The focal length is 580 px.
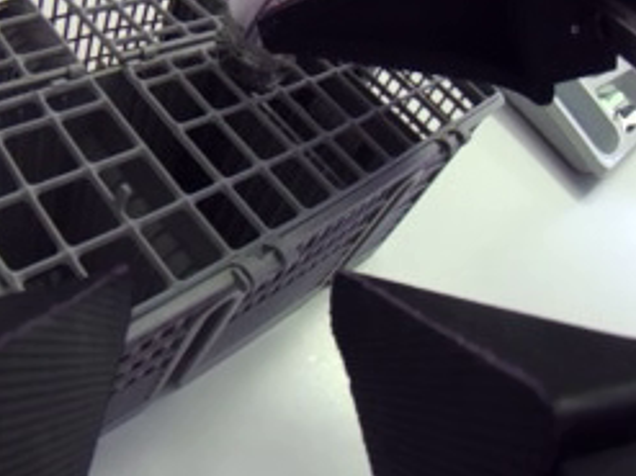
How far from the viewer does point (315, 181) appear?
0.169 metres

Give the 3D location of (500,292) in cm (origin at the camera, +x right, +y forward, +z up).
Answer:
(11.5, 35.4, -3.6)

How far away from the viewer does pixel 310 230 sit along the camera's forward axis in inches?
6.15

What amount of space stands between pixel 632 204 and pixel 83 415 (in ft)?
1.741

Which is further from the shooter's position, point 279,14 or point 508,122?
point 508,122

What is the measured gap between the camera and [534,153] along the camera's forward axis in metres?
0.470

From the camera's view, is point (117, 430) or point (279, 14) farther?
point (117, 430)

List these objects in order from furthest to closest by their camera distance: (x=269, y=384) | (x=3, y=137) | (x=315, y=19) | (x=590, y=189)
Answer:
(x=590, y=189), (x=269, y=384), (x=315, y=19), (x=3, y=137)

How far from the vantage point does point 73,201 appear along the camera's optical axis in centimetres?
13.5

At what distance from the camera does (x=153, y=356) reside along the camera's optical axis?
156mm

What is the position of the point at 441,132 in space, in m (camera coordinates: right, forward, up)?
(0.045, 0.206, 0.037)

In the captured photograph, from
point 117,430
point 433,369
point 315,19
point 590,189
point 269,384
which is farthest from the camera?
point 590,189

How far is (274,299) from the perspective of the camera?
0.217m

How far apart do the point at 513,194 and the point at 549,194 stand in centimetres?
4.4

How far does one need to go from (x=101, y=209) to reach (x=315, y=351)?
0.164m

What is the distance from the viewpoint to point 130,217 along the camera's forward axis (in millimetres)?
134

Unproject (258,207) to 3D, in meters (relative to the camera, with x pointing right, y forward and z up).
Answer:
(-0.016, 0.162, 0.009)

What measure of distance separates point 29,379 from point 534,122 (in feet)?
1.629

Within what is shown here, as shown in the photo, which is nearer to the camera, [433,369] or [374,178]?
[433,369]

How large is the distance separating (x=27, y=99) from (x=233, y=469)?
167 millimetres

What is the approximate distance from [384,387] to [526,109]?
1.499 ft

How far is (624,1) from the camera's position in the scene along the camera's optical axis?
116mm

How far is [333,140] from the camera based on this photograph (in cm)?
18.1
